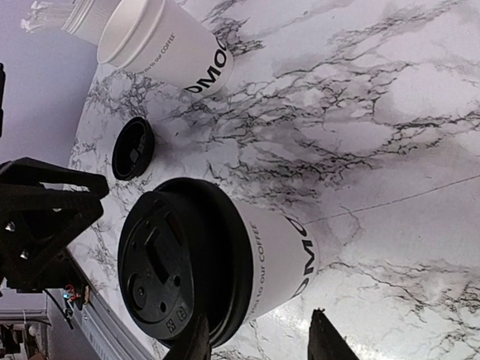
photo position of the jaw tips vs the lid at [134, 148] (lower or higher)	Lower.
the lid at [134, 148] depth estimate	38.3 centimetres.
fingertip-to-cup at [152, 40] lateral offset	Left by 8.6 centimetres.
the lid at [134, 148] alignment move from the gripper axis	Left by 17.3 centimetres, then down by 3.6 centimetres.
